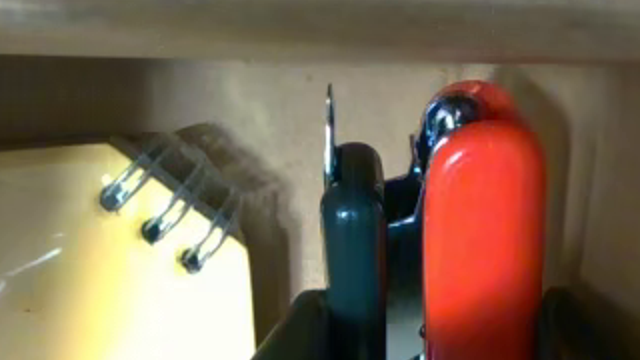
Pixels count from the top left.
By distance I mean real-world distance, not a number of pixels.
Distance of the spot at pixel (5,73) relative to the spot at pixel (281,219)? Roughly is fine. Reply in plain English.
The spot at pixel (281,219) and the spot at pixel (5,73) are 6 cm apart.
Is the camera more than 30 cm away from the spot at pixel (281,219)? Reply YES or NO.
NO.
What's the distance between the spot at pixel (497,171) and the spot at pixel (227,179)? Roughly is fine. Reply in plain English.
Straight-line distance, the spot at pixel (497,171) to the spot at pixel (227,179): 7 cm.
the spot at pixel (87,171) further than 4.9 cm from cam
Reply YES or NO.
YES.
